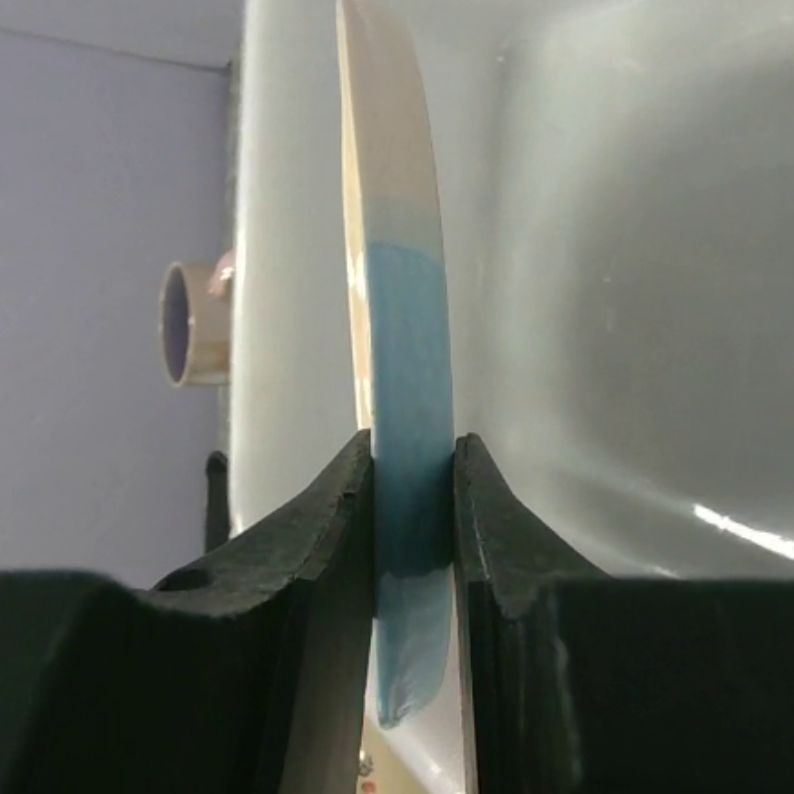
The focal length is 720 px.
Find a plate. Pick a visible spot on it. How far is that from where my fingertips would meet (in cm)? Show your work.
Where the fingertips would meet: pixel (417, 448), depth ≈ 14.9 cm
Plate: pixel (402, 364), depth ≈ 12.7 cm
Ahead = object depth - fingertip depth = 12.7 - 14.9 = -2.2 cm
Right of the fingertips ≈ -0.2 cm
Down from the fingertips ≈ -1.8 cm
Total distance = √(ahead² + right² + down²) = √((-2.2)² + (-0.2)² + (-1.8)²) = 2.8 cm
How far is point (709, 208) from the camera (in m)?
0.27
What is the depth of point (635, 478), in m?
0.30
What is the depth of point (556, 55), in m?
0.33
